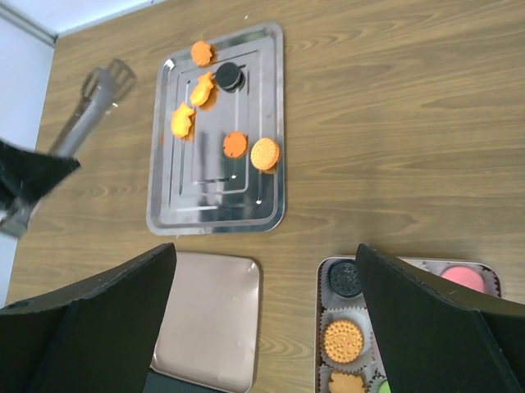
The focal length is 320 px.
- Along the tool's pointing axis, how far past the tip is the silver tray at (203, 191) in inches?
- 10.5 inches.
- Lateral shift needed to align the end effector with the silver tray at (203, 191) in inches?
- Left: 4.1 inches.
